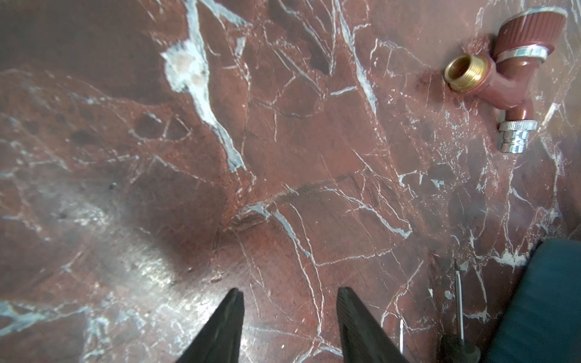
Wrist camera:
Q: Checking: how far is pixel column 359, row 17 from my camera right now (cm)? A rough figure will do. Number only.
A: 14
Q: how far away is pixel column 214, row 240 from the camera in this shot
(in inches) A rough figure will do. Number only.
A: 5
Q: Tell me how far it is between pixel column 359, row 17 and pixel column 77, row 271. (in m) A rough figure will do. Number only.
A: 0.21
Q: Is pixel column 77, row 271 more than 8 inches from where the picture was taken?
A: no
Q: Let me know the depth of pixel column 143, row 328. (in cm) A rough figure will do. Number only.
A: 11
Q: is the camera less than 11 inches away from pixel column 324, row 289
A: yes
